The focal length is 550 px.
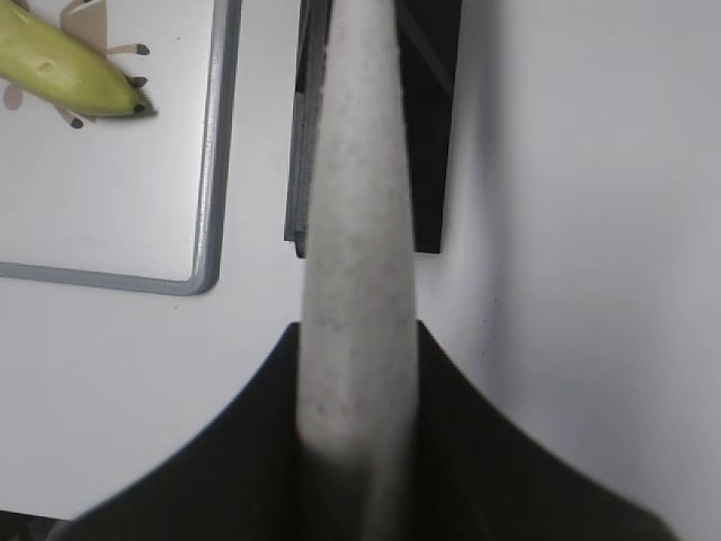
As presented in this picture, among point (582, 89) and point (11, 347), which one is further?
point (11, 347)

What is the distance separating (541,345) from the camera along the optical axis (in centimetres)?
27.5

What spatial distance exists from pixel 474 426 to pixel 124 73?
268 millimetres

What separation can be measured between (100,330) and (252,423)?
24.7 centimetres

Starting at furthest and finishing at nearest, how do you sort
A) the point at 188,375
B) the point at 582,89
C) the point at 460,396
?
the point at 188,375 → the point at 582,89 → the point at 460,396

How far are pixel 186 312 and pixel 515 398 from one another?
174 millimetres

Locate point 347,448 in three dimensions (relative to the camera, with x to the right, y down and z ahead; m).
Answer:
(-0.002, 0.030, 0.083)

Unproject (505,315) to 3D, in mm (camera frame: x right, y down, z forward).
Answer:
(71, 33, 276)

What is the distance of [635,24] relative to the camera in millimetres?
263

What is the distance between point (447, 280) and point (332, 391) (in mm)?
200

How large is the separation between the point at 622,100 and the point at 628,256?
0.07 meters

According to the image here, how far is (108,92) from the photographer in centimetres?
26.0

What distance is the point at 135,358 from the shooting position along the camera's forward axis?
0.29 m

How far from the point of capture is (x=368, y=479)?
8.4 centimetres

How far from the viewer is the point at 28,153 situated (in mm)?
287

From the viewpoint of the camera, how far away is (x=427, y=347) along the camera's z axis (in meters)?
0.11

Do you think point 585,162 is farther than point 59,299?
No

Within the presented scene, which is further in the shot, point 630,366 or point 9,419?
point 9,419

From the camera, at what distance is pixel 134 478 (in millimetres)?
297

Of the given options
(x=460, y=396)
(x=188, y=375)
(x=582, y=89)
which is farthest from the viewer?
(x=188, y=375)

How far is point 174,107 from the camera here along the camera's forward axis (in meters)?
0.28

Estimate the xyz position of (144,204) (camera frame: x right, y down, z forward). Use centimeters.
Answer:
(-11.1, -2.3, 28.4)

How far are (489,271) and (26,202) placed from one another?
0.789ft
